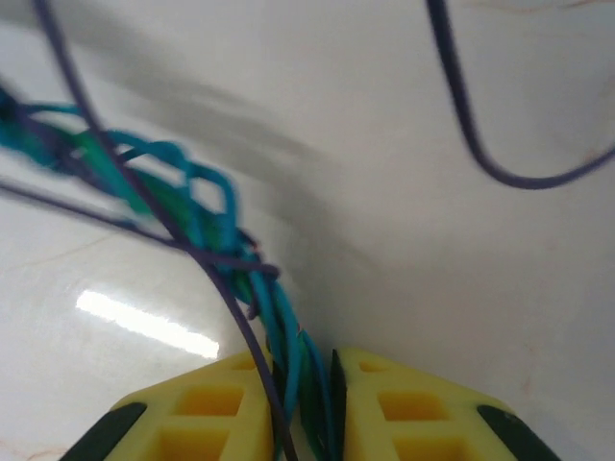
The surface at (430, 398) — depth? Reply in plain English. The depth is 6.9 cm.
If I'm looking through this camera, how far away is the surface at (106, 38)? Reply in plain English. I'd estimate 9.1 cm.
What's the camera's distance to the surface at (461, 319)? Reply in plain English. Depth: 9.0 cm.
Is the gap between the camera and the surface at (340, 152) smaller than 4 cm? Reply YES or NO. NO
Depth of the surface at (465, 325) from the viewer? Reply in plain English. The depth is 9.0 cm.
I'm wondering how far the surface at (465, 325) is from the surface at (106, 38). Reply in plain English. Just about 11.1 cm.
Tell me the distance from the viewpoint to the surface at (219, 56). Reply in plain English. Maybe 8.9 cm.
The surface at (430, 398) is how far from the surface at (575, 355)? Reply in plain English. It comes to 4.6 cm.
